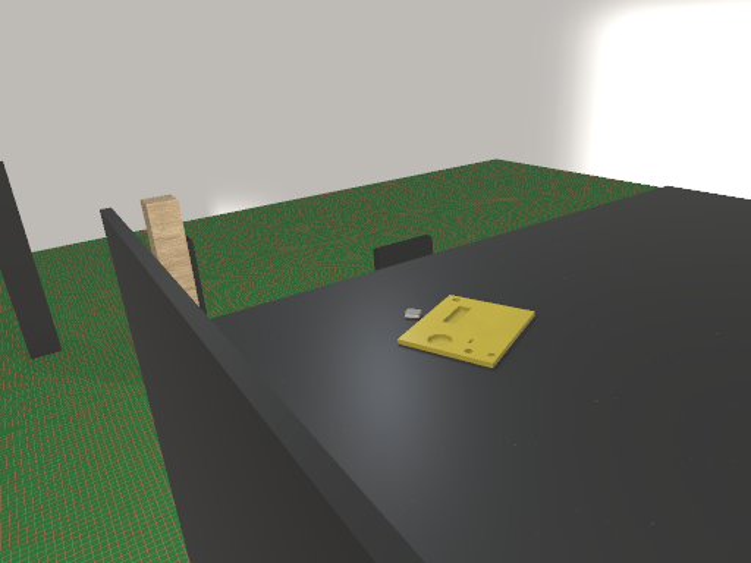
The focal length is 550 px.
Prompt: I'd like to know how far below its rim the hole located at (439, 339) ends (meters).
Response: 0.008 meters

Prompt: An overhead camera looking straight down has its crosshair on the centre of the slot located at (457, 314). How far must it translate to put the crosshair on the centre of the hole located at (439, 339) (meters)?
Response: 0.106 meters

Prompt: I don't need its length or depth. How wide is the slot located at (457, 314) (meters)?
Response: 0.026 meters

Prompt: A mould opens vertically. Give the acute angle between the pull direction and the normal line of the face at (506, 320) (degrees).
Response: 0°

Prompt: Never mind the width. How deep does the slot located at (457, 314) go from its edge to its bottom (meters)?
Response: 0.008 meters

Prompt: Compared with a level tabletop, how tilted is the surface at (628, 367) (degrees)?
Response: 0°

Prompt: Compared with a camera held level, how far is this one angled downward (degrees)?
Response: 23°

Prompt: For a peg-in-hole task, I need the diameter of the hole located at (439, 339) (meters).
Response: 0.045 meters

